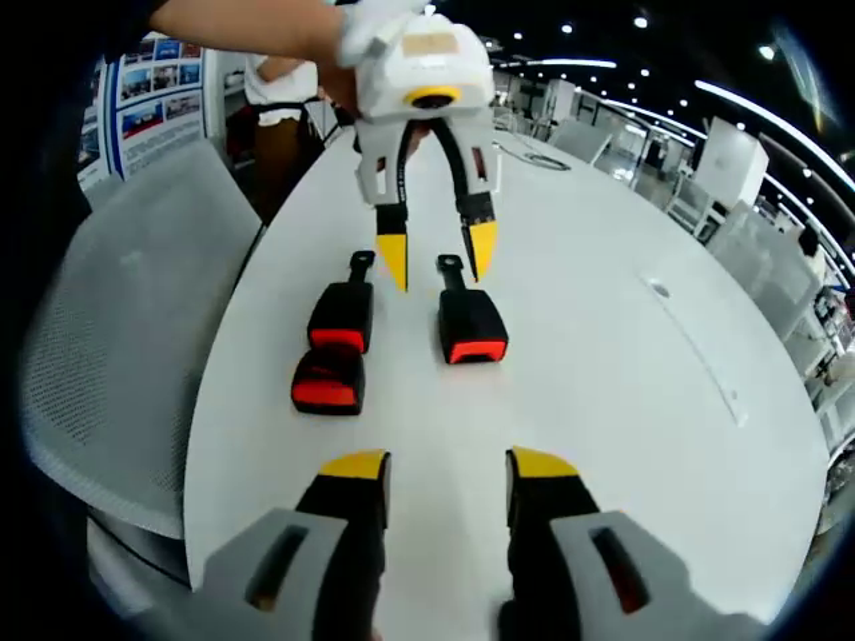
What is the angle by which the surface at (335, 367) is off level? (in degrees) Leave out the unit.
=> 13
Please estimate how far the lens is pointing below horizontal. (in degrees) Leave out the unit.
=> 46
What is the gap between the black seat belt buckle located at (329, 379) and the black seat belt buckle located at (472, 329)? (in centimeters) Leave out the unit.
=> 6.2
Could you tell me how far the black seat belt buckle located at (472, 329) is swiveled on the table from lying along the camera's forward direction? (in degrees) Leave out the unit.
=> 13
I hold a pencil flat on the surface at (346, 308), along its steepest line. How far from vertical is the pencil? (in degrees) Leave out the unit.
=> 84
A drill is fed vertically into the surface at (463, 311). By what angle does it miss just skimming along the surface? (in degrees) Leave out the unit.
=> 83
